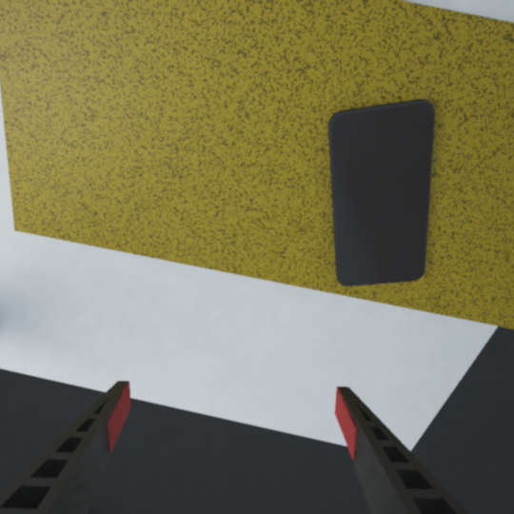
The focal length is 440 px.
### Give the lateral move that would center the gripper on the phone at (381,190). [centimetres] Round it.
right 12 centimetres

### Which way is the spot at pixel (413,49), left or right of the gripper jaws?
right

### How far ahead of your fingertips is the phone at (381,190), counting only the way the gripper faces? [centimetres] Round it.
21 centimetres

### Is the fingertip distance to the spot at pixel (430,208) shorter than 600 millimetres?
yes

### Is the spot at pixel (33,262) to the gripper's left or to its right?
left

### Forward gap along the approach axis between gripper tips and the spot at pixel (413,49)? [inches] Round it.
7 inches

